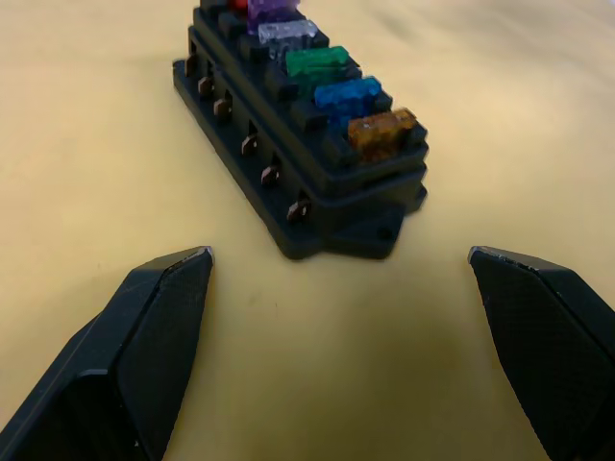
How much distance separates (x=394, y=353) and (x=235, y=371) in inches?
1.54

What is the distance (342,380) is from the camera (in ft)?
0.294

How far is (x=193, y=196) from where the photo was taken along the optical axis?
11.9 centimetres

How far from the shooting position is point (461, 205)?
0.132 meters

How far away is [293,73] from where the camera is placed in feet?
0.365

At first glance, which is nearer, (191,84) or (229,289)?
(229,289)

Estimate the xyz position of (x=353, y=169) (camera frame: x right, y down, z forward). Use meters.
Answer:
(0.012, -0.016, 0.100)

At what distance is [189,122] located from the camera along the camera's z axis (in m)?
0.143

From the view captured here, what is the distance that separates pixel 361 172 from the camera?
0.100m

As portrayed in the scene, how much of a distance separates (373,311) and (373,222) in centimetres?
2.6

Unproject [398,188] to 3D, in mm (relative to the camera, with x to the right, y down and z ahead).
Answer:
(27, -12, 110)

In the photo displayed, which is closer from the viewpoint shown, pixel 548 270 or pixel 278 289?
pixel 548 270

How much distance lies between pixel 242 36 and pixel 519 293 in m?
0.110

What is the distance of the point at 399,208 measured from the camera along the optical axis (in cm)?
11.7

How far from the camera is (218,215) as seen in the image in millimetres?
115

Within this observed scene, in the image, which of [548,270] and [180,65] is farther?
[180,65]

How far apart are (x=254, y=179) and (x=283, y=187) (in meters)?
0.010

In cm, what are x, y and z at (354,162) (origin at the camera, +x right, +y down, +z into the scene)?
(1.2, -1.8, 10.0)

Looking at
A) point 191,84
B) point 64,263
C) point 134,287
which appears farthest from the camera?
point 191,84

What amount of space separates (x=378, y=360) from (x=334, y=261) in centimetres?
3.0

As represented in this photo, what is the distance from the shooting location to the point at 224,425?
0.262 ft

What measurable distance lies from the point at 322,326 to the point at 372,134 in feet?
0.171

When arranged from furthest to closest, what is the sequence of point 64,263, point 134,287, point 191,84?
point 191,84 > point 64,263 > point 134,287
